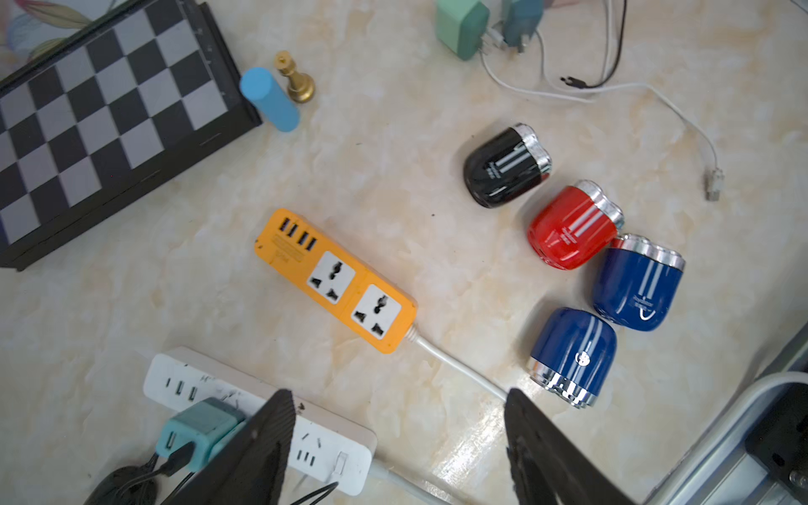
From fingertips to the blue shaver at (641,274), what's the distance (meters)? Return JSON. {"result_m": 0.236}
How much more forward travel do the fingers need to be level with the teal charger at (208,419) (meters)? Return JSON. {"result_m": 0.080}
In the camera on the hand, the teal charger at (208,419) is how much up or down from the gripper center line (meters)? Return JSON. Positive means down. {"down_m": 0.129}
